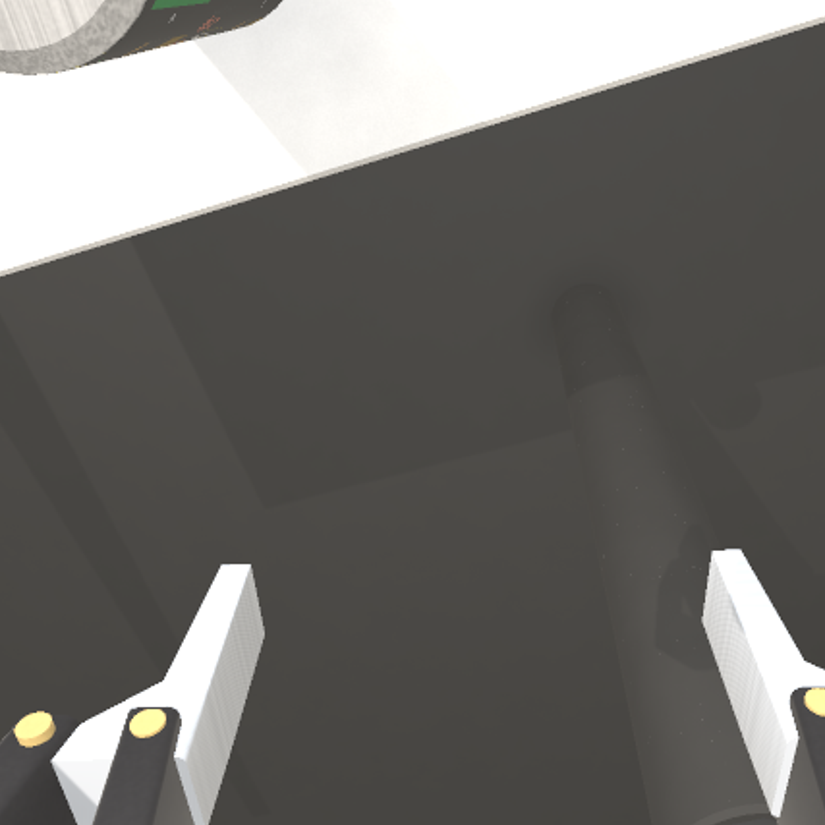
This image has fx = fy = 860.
[INFO] side offset from the fingertips to the spot at [242, 45]: left 7.0cm
[INFO] fingers to the spot at [242, 45] forward along the gripper's axis: 17.2cm
